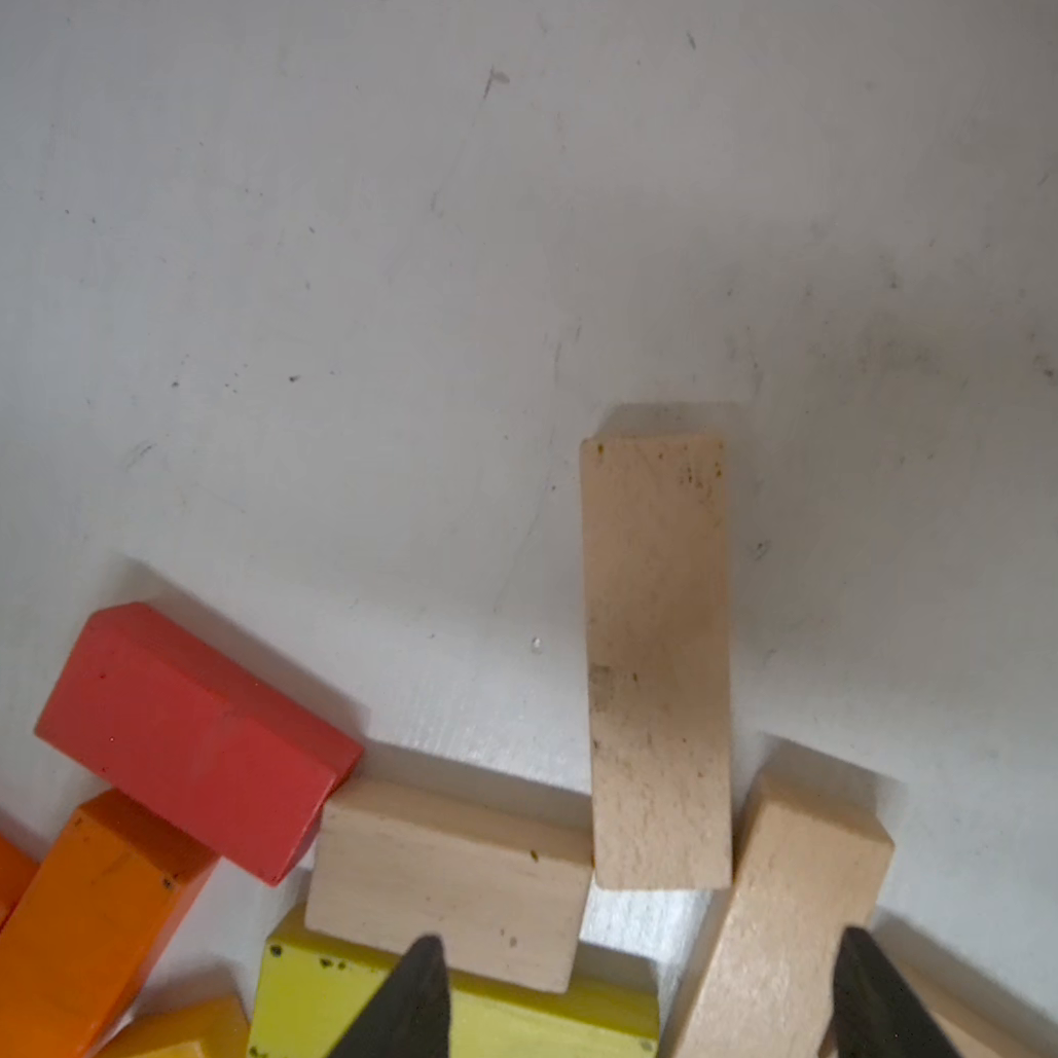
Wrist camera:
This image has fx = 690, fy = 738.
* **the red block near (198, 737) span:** 60 mm
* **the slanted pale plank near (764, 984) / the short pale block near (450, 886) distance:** 74 mm
